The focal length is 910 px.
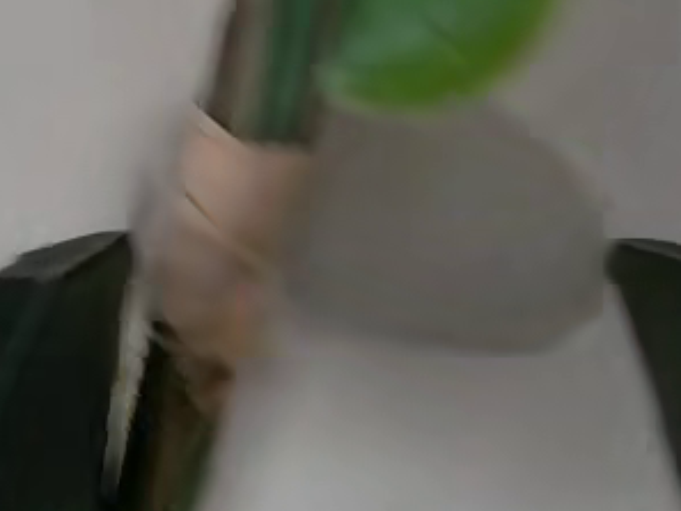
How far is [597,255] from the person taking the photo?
110 millimetres

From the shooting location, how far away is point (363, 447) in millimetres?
114

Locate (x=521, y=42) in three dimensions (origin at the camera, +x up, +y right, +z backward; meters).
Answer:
(0.020, 0.017, -0.084)

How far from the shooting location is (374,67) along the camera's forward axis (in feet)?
0.280

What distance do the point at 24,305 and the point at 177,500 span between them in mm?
37

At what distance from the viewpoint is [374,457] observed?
0.374 ft

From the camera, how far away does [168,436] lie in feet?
0.331

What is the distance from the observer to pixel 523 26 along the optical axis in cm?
8.3

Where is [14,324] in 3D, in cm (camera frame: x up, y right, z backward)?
(-0.6, -2.7, -7.4)

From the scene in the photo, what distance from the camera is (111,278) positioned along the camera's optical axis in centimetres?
9.8

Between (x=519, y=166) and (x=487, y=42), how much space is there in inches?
1.04

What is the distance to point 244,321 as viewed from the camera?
0.098 m

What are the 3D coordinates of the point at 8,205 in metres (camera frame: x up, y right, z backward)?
(0.007, -0.044, -0.119)

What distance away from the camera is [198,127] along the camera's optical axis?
0.091m
